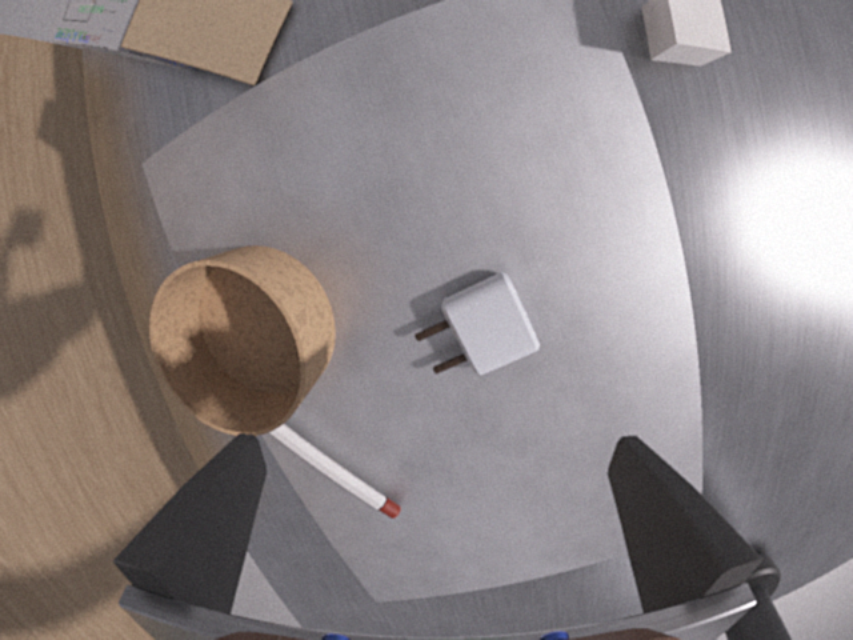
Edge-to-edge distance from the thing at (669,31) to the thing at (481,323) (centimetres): 13
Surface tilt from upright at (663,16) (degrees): 0
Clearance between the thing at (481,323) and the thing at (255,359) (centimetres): 4
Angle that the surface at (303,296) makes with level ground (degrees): 89
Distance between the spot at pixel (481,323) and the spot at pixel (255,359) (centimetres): 13
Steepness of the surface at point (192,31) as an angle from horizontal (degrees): 51
